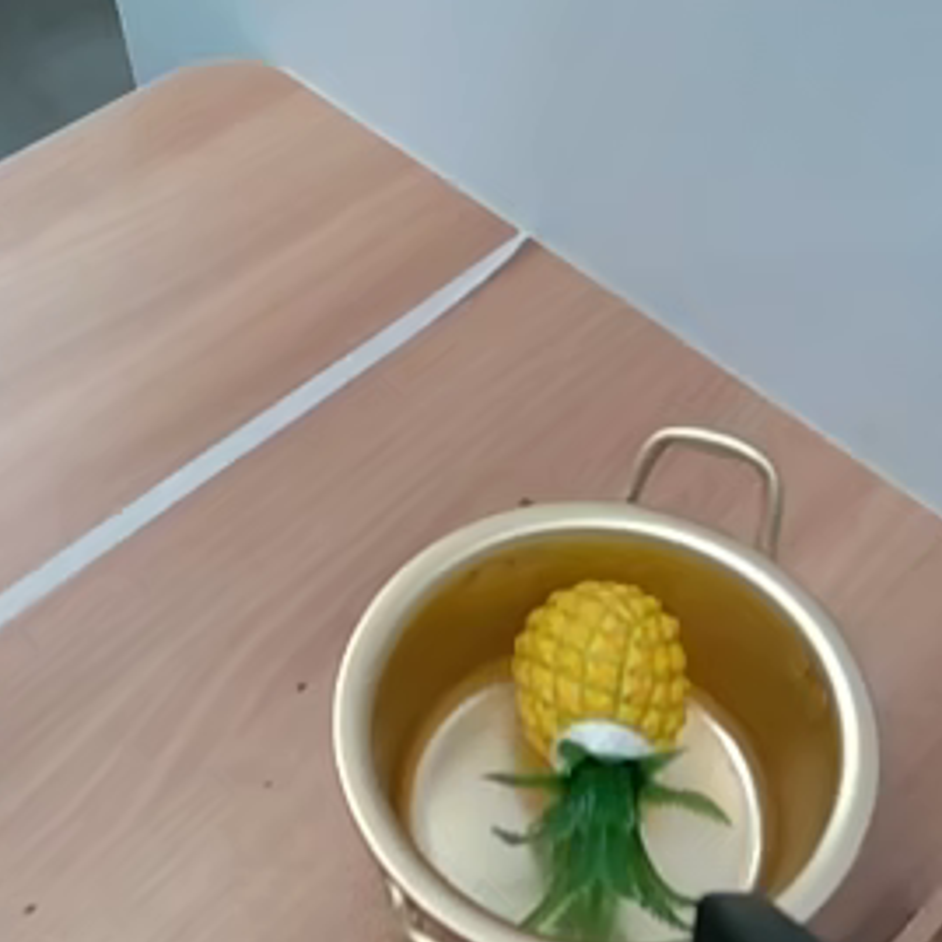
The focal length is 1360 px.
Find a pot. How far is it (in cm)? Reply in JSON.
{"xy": [782, 737], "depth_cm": 45.4}
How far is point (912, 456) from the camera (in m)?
0.547
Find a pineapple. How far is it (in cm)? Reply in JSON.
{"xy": [593, 656], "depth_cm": 44.3}
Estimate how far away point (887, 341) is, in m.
0.517
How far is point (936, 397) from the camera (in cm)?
51.7
